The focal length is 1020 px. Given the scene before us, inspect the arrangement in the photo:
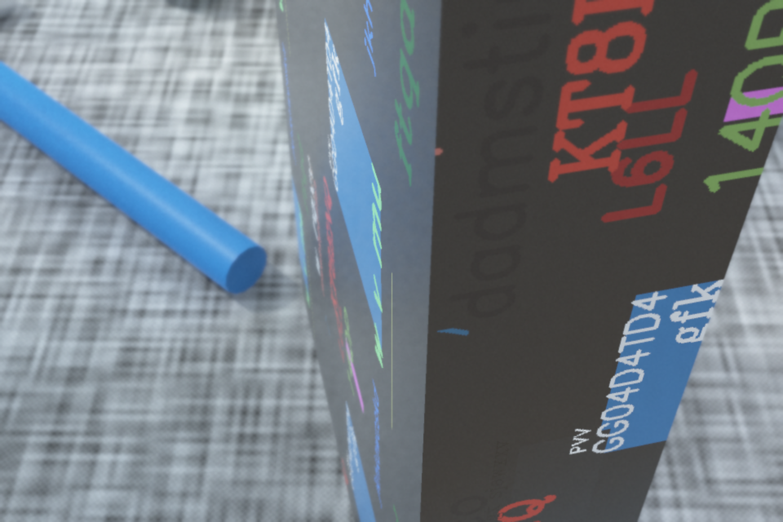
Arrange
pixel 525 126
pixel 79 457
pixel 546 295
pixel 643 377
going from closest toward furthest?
pixel 525 126 → pixel 546 295 → pixel 643 377 → pixel 79 457

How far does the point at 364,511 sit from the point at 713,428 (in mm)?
161

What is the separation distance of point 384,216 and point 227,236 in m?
0.27

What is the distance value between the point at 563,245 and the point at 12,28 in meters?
0.54

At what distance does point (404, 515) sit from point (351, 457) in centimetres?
11.7

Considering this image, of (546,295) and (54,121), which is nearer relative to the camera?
(546,295)

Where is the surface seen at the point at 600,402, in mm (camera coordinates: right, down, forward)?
(40, 27, 192)

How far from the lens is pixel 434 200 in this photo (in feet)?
0.47

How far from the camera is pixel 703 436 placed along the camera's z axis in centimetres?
41.1

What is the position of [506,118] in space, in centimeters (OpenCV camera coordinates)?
(1.5, -1.9, 13.5)

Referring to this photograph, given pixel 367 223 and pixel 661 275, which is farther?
pixel 367 223

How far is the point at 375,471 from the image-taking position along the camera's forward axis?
27.9cm

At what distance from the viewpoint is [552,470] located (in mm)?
207

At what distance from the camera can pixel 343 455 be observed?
0.38 meters

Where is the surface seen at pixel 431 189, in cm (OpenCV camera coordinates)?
(0.6, -1.0, 14.3)

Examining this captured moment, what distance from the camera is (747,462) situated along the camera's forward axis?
403 millimetres

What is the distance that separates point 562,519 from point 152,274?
0.963 feet

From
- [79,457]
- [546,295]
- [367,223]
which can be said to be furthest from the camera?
[79,457]

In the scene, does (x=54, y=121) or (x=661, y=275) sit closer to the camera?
(x=661, y=275)

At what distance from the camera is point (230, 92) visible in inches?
22.24

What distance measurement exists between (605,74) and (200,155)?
416 mm

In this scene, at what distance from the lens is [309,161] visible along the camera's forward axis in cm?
32.1

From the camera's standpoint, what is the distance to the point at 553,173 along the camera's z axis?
14.5 centimetres
